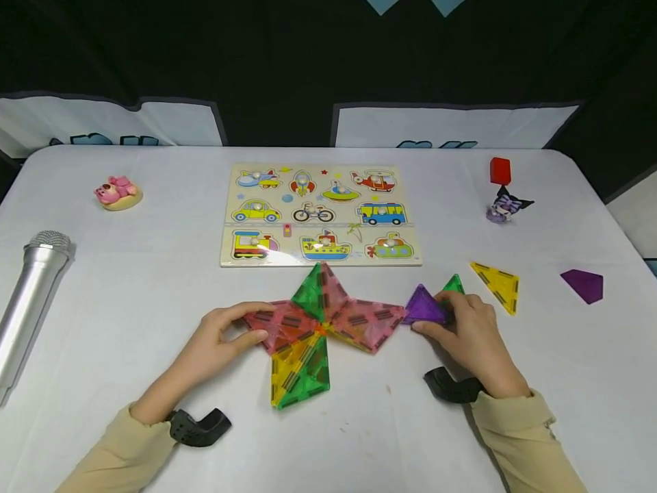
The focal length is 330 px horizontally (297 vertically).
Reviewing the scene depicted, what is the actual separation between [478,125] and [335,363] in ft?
1.708

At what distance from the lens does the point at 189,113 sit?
532 millimetres

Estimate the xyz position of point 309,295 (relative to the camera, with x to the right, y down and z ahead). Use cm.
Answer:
(-2.5, 7.1, 43.6)

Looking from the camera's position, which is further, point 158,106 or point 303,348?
point 158,106

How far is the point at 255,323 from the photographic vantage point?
0.405 meters

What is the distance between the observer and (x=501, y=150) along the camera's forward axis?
66.7cm

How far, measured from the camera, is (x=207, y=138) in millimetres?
586

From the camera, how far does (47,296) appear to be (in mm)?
406

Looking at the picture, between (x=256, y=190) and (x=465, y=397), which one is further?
(x=256, y=190)

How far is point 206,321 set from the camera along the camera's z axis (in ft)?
1.184

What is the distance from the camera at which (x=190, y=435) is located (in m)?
0.321

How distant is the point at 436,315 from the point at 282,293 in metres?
0.204

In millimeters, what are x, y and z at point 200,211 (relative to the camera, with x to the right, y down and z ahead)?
(-201, -61, 511)

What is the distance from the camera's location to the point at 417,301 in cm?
45.6

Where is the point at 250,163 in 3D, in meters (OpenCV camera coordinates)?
(-0.139, -0.163, 0.582)

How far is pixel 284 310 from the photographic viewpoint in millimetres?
414

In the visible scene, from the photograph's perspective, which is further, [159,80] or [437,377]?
[159,80]

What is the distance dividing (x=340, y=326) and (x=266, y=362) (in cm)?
10.3

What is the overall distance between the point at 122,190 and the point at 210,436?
39.5 cm

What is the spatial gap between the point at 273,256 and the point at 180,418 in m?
0.242

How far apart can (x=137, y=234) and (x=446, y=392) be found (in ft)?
1.560

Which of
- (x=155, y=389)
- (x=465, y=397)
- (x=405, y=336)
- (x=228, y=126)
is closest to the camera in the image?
(x=155, y=389)

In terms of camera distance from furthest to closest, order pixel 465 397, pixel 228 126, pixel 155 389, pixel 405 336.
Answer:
pixel 228 126, pixel 405 336, pixel 465 397, pixel 155 389
